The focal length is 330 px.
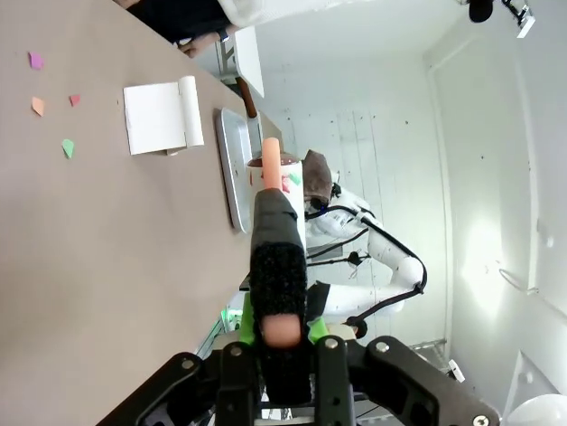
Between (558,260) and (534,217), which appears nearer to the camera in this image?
(558,260)

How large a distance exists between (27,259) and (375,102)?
438.8 cm

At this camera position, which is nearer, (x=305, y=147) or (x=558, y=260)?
(x=558, y=260)

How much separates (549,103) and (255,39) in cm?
203.5

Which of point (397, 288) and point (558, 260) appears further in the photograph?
point (558, 260)

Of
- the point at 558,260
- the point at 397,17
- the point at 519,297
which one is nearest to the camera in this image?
the point at 558,260

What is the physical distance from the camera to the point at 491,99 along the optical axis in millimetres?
2443

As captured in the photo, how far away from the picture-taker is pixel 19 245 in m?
0.224

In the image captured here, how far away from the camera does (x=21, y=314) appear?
8.28 inches

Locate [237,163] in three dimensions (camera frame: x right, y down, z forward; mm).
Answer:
(-151, -162, 1043)

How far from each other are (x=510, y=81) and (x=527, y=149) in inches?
23.19

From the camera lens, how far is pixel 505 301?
98.77 inches

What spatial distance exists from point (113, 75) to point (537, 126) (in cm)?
260.3

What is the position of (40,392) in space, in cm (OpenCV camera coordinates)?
(-22.3, 16.0, 20.4)

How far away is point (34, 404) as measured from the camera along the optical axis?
0.192m

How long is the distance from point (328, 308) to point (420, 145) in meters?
3.603

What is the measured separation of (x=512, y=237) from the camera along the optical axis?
2.379 metres

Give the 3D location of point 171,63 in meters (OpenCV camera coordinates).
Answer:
(-0.229, -0.308, 0.598)

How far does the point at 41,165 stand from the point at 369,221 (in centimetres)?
122.9

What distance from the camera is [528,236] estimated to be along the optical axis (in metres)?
2.126

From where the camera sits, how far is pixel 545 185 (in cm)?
184.7

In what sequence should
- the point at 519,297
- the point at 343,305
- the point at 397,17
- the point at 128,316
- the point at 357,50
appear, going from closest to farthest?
the point at 128,316 < the point at 343,305 < the point at 519,297 < the point at 397,17 < the point at 357,50

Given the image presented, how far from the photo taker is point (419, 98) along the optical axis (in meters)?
3.975
